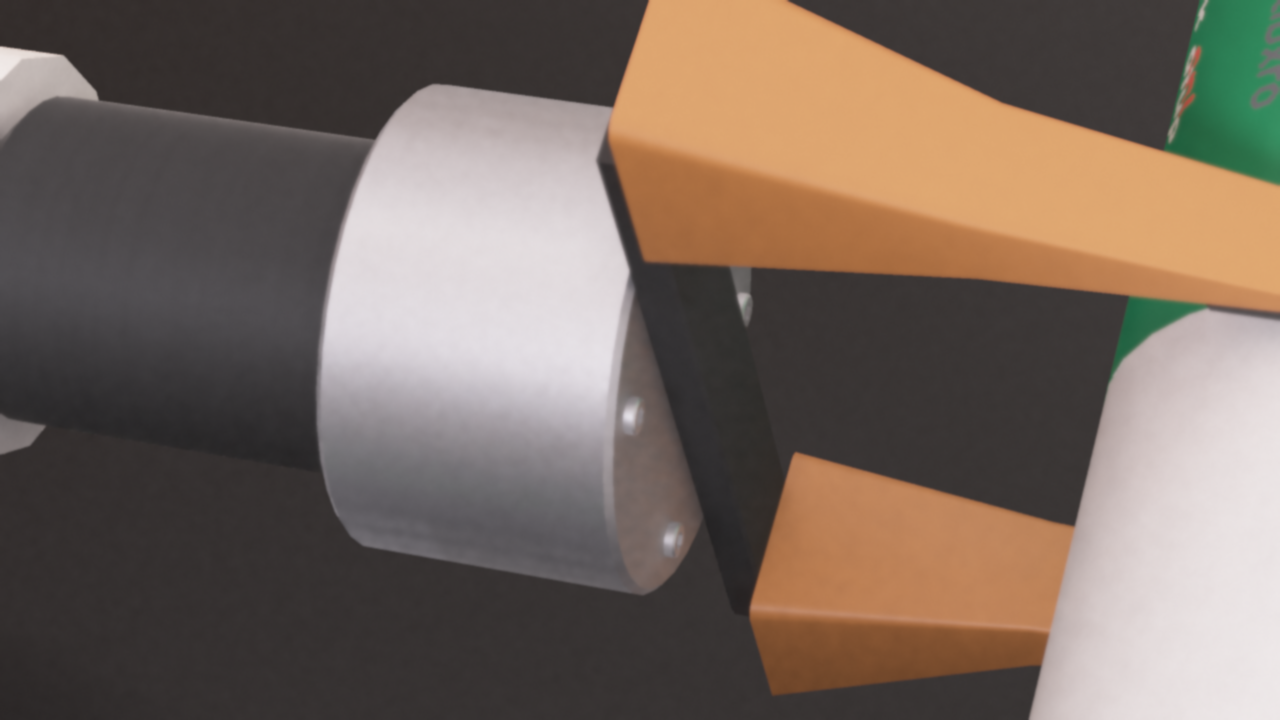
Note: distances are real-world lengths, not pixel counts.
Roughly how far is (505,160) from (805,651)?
0.098 m

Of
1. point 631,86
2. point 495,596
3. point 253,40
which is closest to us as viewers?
point 631,86

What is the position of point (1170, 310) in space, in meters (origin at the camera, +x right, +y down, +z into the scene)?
(0.066, -0.006, 0.427)

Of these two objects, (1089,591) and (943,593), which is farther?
(943,593)

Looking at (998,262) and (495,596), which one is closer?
(998,262)

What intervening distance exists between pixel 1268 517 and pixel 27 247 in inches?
6.87

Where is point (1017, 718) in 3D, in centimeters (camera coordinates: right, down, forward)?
(6.0, 5.7, 55.2)

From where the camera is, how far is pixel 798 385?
62.6 centimetres

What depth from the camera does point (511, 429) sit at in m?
0.441

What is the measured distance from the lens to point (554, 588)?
578 mm

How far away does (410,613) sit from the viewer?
1.876ft

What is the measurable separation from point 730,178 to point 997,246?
3.2 cm

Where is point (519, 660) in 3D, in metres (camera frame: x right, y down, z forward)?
(-0.020, 0.049, 0.562)

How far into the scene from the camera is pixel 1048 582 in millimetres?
493

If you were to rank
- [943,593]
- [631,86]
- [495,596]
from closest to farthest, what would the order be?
1. [631,86]
2. [943,593]
3. [495,596]

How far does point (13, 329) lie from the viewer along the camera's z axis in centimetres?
47.0

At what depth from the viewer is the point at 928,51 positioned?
726mm

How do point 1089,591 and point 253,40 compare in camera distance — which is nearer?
point 1089,591

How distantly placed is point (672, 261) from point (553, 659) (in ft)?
0.521

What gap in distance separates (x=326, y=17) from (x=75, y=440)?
156mm

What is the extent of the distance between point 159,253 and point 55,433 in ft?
0.513

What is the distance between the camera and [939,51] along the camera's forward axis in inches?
28.57

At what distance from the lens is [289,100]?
70.6 cm
